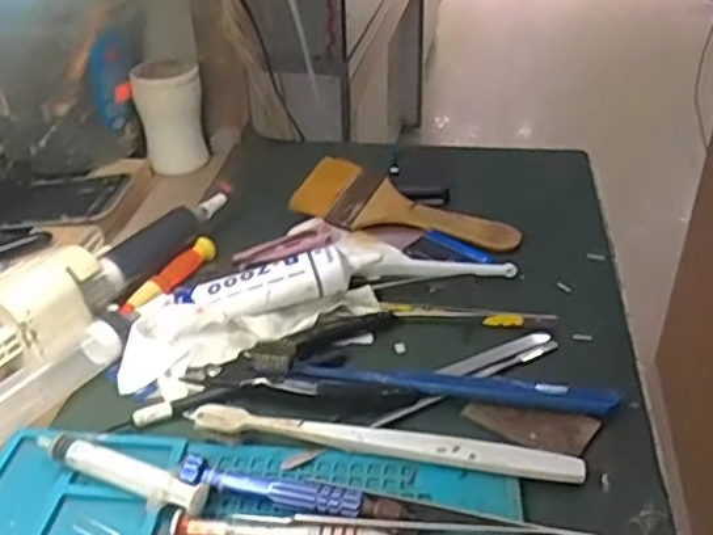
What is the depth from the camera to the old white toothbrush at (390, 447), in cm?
35.8
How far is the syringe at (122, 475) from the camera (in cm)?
34.5
